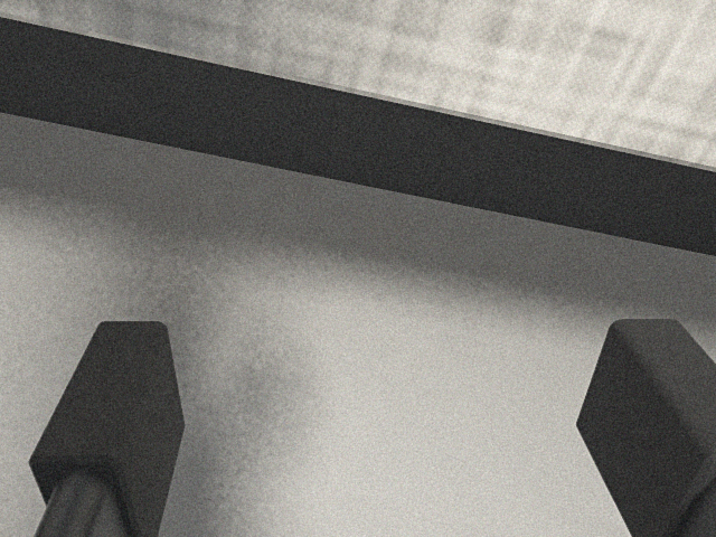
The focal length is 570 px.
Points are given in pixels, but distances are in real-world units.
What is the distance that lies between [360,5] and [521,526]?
0.44 meters

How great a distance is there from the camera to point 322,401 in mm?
511

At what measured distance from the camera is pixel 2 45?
73.0 cm

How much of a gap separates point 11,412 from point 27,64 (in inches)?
21.23

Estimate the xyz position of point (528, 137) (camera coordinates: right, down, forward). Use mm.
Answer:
(243, -188, 840)

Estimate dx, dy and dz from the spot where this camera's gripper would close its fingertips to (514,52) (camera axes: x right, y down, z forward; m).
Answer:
(0.037, -0.072, 0.068)

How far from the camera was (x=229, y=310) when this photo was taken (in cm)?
57.4

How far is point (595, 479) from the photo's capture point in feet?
1.71

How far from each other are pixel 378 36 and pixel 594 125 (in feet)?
0.22

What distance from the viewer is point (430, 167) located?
2.826 feet

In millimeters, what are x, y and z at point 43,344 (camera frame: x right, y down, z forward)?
(-274, 66, 478)

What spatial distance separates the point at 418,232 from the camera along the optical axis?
80.0 centimetres

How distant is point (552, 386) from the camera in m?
0.61

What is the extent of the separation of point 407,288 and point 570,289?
237 millimetres

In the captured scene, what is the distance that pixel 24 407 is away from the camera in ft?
1.40

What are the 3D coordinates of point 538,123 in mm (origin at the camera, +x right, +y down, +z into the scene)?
(50, -40, 164)

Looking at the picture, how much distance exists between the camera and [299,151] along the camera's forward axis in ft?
2.75

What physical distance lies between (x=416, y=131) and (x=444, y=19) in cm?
69.6

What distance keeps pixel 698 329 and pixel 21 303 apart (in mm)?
796
